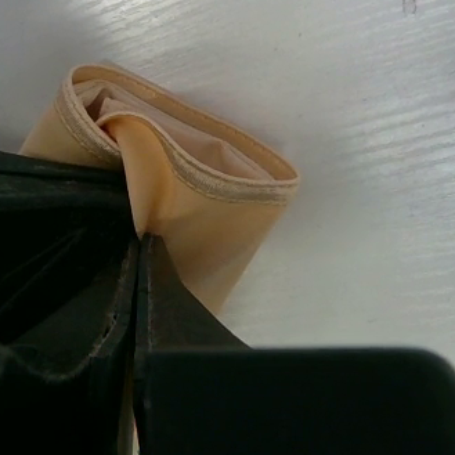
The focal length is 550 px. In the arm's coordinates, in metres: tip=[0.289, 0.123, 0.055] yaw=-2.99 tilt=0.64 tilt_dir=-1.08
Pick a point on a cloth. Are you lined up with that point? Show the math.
Cloth: pixel (209, 188)
Going straight down, the gripper lands at: (168, 213)
Error right in the picture ≈ 0.018 m
Error up in the picture ≈ 0.018 m
Picture right, in the arm's axes = (cos(yaw), sin(yaw)) = (cos(-2.99), sin(-2.99)) = (-0.989, -0.151)
Picture up, in the arm's axes = (-sin(yaw), cos(yaw)) = (0.151, -0.989)
Move = error right * picture right + error up * picture up = 0.018 * (-0.989, -0.151) + 0.018 * (0.151, -0.989) = (-0.015, -0.021) m
Goal = tip + move = (0.289, 0.123) + (-0.015, -0.021) = (0.274, 0.102) m
Length of the move = sqrt((-0.015)^2 + (-0.021)^2) = 0.026 m
Lined up (within 0.02 m)? 0.026 >= 0.02, so no
